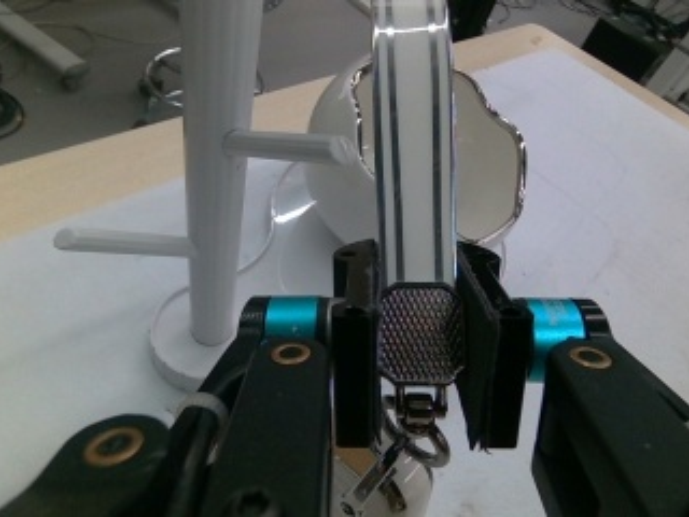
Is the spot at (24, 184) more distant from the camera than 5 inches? yes
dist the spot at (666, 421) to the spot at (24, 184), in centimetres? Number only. 35.5
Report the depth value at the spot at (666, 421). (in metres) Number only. 0.054
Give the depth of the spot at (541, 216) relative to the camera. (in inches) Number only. 15.3
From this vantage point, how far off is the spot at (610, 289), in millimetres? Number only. 350
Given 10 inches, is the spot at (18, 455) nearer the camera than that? yes
